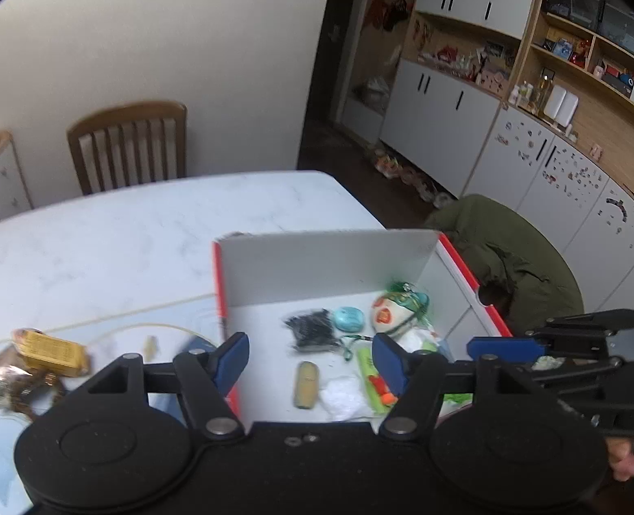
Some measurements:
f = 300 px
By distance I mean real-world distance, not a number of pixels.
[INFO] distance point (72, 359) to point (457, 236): 0.828 meters
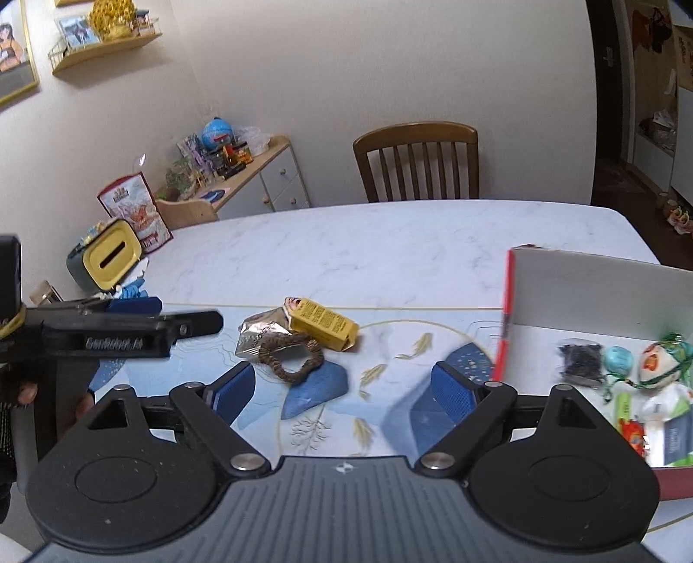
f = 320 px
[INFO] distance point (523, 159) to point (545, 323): 1.035 meters
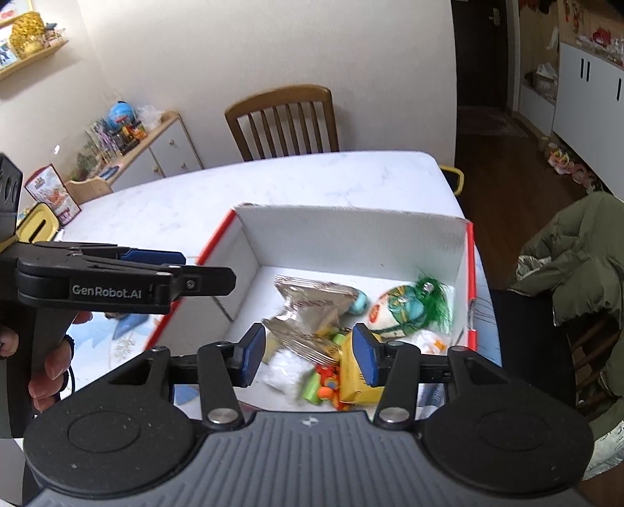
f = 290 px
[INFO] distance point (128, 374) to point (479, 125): 2.774 meters
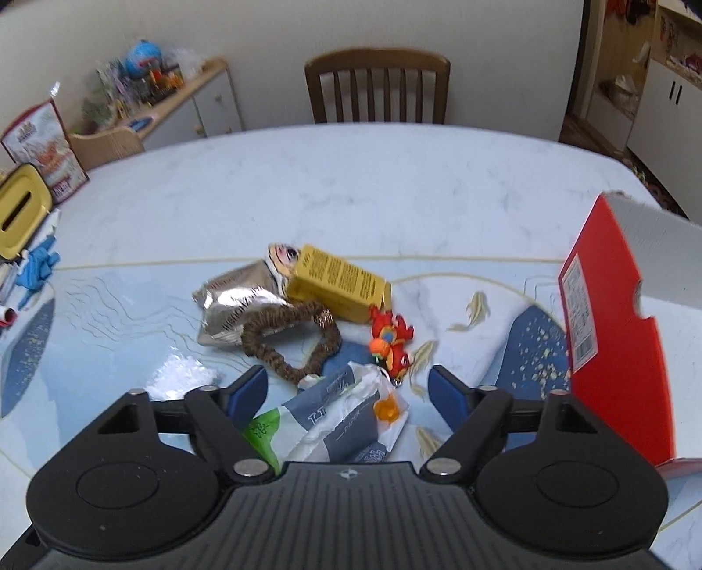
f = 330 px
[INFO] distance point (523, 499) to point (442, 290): 0.252 meters
